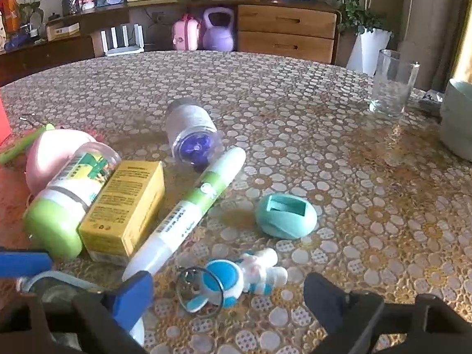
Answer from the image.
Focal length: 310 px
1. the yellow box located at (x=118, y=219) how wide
3.8 centimetres
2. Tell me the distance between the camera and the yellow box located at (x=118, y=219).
17.0 centimetres
